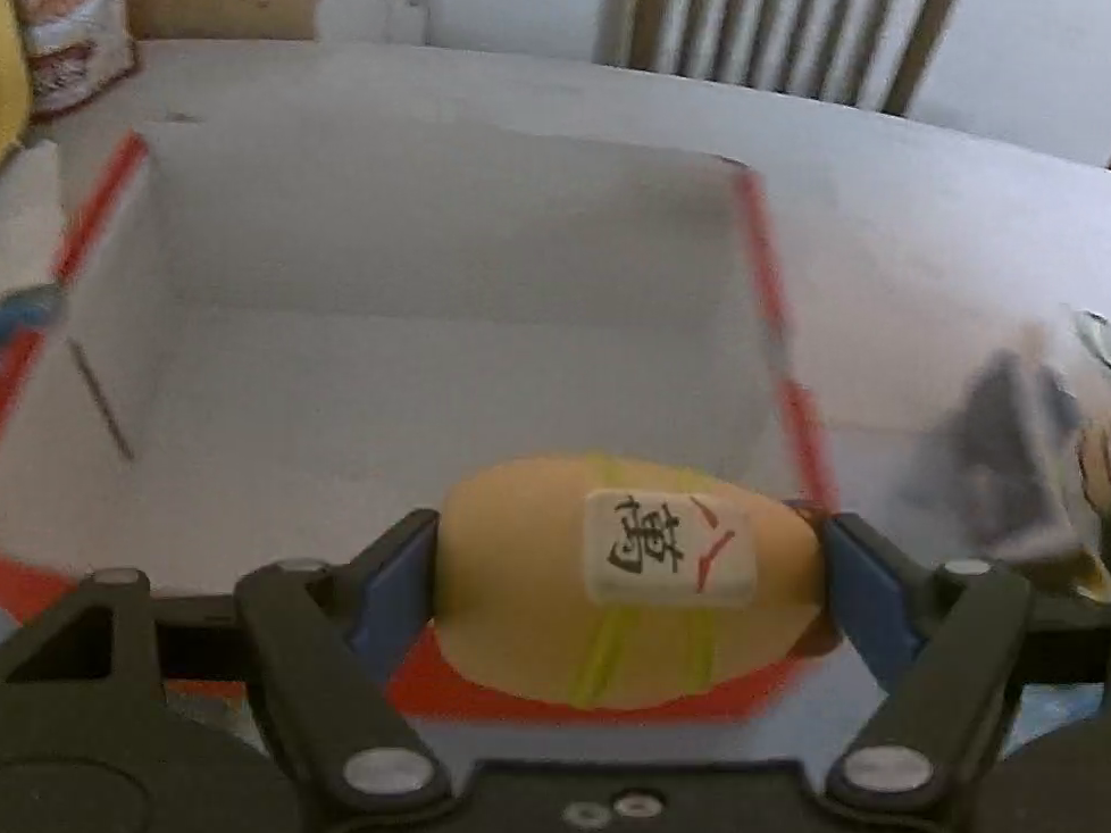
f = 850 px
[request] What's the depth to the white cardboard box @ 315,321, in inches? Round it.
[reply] Around 16 in
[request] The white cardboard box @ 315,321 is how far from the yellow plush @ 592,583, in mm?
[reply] Around 323 mm
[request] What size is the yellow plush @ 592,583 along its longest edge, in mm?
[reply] Around 63 mm
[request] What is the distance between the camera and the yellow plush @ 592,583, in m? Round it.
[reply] Around 0.13 m
